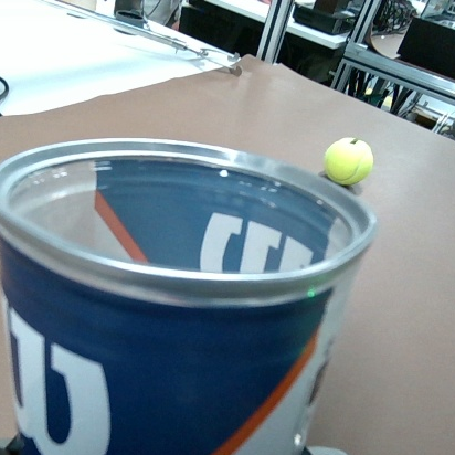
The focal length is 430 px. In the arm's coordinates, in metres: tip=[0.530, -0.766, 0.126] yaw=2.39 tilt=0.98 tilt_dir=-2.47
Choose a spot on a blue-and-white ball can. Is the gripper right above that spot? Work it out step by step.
Blue-and-white ball can: at (165, 352)
Going straight down, the gripper lands: below the image
Offset right in the image ≈ -0.013 m
Offset up in the image ≈ -0.034 m (measured parallel to the ground, though from here the point appears above the landing spot)
Image right, in the arm's axes = (cos(yaw), sin(yaw)) = (cos(2.39), sin(2.39)) = (-0.731, 0.683)
Image up, in the arm's axes = (-sin(yaw), cos(yaw)) = (-0.683, -0.731)
Move = offset right × image right + offset up × image up = -0.013 × (-0.731, 0.683) + (-0.034) × (-0.683, -0.731) = (0.033, 0.016) m
Goal = tip + move = (0.530, -0.766) + (0.033, 0.016) = (0.563, -0.750) m
Distance to move = √(0.033² + 0.016²) = 0.037 m
Lined up (within 0.02 m)? 0.037 ≥ 0.02, so no
